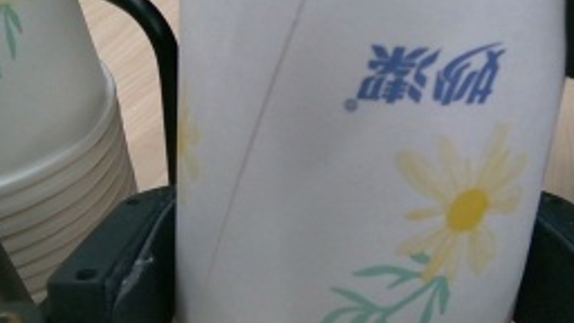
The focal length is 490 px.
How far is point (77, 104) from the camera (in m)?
0.108
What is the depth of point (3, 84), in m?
0.092
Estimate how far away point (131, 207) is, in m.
0.082
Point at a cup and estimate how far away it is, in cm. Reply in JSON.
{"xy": [353, 196], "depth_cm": 5.5}
